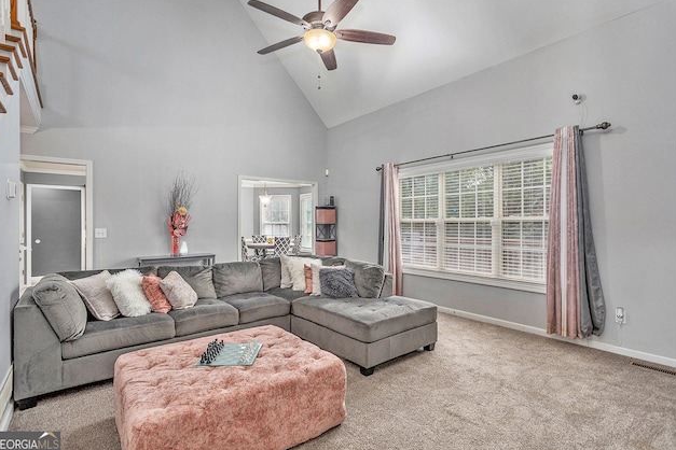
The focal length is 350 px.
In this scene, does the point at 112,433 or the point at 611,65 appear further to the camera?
the point at 611,65

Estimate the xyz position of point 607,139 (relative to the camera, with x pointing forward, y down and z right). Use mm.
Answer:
(3479, -846, 2657)

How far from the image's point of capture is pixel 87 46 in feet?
15.4

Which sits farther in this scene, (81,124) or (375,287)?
(81,124)

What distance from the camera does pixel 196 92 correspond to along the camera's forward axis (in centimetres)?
559

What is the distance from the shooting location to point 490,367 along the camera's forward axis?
309cm

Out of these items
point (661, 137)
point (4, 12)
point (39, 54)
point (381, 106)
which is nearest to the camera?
point (4, 12)

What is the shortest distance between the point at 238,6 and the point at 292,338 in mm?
5724

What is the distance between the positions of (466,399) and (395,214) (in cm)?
343

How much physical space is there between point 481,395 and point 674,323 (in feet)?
6.64

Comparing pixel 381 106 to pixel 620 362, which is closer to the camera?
pixel 620 362

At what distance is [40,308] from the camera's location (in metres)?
2.49

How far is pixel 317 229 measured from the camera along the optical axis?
6.91 metres

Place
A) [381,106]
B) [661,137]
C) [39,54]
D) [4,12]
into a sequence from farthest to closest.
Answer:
[381,106]
[39,54]
[661,137]
[4,12]

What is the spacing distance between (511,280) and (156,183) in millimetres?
5104

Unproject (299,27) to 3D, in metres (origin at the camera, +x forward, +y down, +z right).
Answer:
(5.51, -3.11, -0.61)

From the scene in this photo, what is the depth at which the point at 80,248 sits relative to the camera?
7.65 metres

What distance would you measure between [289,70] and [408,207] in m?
3.40

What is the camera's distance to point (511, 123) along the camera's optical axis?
14.0 feet

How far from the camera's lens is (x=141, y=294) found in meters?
3.22

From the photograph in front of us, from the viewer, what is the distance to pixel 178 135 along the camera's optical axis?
546 cm

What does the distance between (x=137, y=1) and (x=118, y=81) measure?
48.4 inches

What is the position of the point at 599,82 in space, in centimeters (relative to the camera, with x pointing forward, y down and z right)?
(353, -143, 262)
